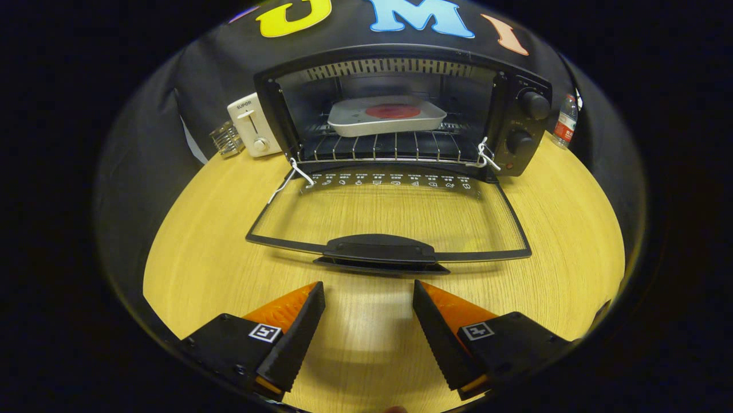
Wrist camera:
What distance separates the white toaster at pixel (x=252, y=124) from the camera, in centimetres? Tell me briefly.
Answer: About 24.7cm from the camera.
Tell me the distance from the viewpoint to the door handle at pixel (x=379, y=250). (in centimetres) Tell me briefly.
Answer: Around 12.5cm.
Out of the surface at (x=507, y=271) and the toaster oven at pixel (x=395, y=115), which is closer in? Tell me briefly.
Answer: The surface at (x=507, y=271).
please estimate depth for the surface at (x=297, y=89)
(in centimetres) Tell me briefly.
Answer: About 17.8cm.
Which is nearer in depth, the surface at (x=350, y=283) or the surface at (x=412, y=183)? Tell me briefly.
Answer: The surface at (x=350, y=283), by the look of it.
I want to know how far the surface at (x=304, y=268) is from the camera. (in centimetres) Tell me briefly.
Answer: Maybe 16.7cm.
Taking depth into account, what's the distance between the white toaster at pixel (x=252, y=124) and the door handle at pixel (x=379, y=250), in centimetres? Tell me briefly.
Answer: It comes to 32.5cm.
Estimate the distance that separates the surface at (x=507, y=271) and the toaster oven at pixel (x=395, y=115). (in centimetres) Tell me briefly.
Answer: Somewhere around 23.9cm.
